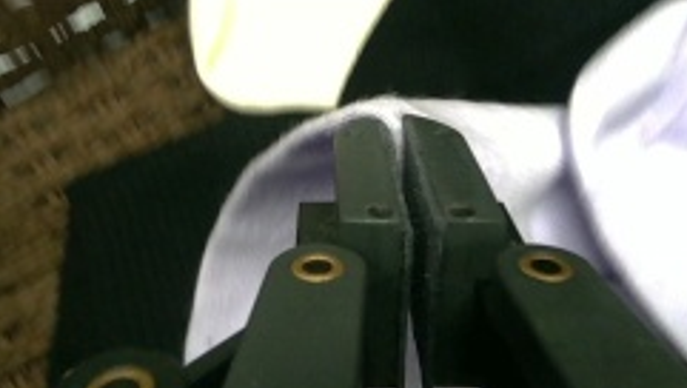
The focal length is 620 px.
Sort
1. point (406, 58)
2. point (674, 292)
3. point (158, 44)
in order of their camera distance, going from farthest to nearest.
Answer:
point (158, 44) → point (406, 58) → point (674, 292)

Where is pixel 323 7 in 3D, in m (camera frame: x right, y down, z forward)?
(-0.006, -0.056, 0.181)

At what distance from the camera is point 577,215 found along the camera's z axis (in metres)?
0.133

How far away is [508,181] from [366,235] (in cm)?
5.8

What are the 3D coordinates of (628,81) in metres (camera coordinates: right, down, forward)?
(0.068, -0.027, 0.147)

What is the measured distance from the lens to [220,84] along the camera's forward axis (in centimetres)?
17.3

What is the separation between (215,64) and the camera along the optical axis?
0.173 meters

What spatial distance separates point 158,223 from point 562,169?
0.102 meters

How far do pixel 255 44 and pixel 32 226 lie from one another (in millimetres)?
82

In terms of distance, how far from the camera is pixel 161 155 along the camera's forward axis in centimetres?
17.1

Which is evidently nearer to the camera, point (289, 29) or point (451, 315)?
point (451, 315)

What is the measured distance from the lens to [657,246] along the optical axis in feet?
0.418

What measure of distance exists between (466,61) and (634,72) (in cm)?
4.4

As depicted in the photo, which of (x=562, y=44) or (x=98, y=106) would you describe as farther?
(x=98, y=106)

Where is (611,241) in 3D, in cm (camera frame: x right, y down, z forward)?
(5.2, 0.9, 12.2)

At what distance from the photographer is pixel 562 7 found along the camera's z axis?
16.1 cm

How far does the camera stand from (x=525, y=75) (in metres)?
0.167

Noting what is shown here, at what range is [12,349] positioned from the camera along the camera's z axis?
0.166m

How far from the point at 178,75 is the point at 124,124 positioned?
0.023 m

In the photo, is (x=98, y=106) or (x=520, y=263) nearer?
(x=520, y=263)

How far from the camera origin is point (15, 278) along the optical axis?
171mm

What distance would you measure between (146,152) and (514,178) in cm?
10.0

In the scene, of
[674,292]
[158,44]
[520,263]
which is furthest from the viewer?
[158,44]
